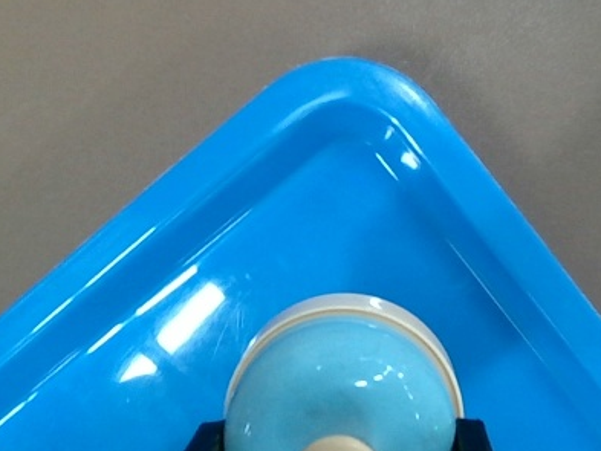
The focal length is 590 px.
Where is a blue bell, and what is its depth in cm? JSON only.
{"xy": [340, 425], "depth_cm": 13.2}
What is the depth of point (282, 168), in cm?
21.1
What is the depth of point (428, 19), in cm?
21.5
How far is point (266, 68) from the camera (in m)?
0.219
